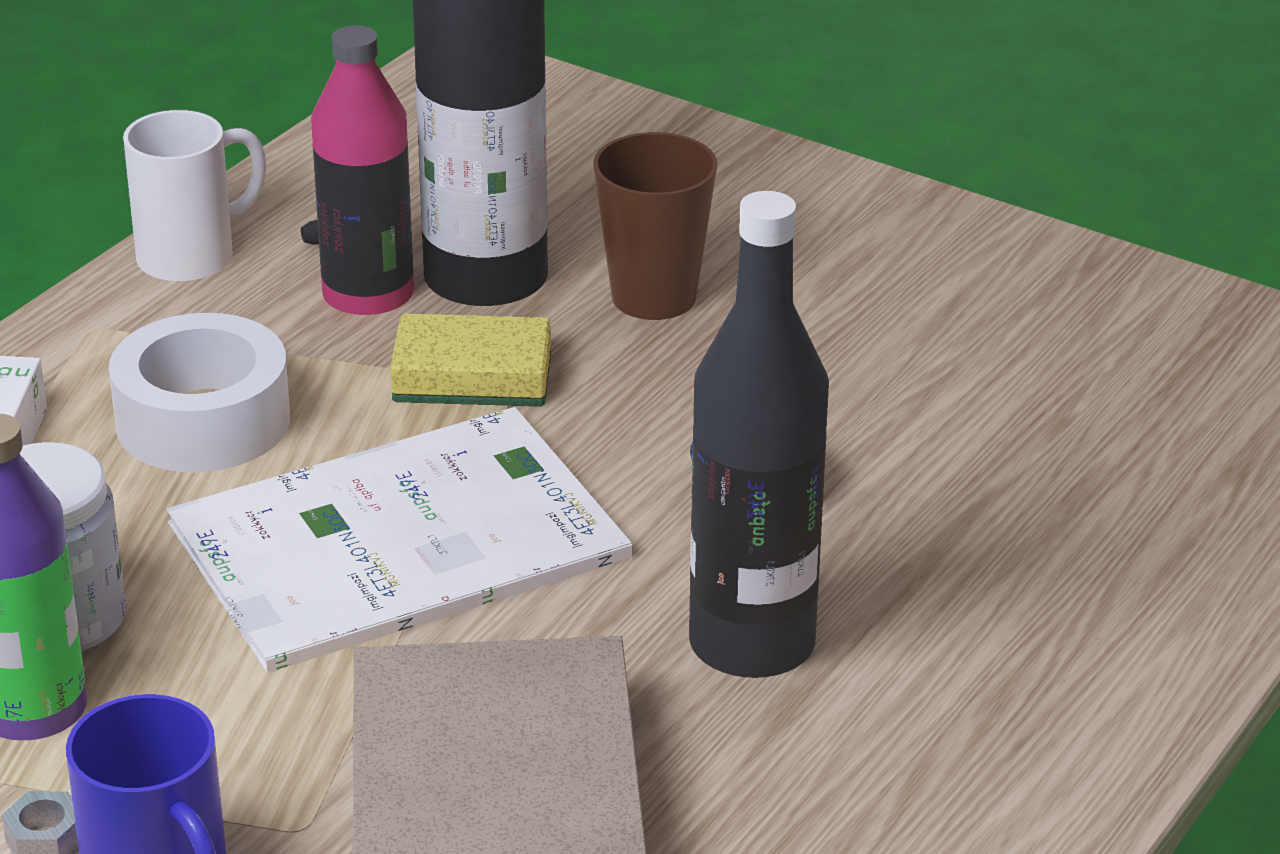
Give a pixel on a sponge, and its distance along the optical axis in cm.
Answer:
[471,360], 199.2 cm

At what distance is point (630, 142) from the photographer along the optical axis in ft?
6.83

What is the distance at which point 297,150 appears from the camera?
7.464 ft

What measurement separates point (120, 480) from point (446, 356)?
22.9 cm

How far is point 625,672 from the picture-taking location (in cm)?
171.1

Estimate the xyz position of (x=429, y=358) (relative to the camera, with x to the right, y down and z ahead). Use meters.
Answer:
(-0.139, -0.045, 1.994)

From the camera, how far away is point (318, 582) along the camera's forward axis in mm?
1828

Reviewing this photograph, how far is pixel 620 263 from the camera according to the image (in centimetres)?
206.6

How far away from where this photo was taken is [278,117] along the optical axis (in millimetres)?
3539

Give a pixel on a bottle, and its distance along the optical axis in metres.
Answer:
[362,182], 2.029 metres

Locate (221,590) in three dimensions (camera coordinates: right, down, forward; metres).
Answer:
(-0.253, 0.099, 1.821)

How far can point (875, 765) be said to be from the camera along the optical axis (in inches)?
67.45

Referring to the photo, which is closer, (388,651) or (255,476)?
(388,651)

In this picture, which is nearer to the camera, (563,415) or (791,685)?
(791,685)

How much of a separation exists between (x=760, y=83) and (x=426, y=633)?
1.90 metres

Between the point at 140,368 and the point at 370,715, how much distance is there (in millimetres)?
387

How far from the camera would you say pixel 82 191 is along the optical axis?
3398 mm

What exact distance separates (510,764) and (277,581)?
0.25m

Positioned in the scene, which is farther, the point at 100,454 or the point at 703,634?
the point at 100,454
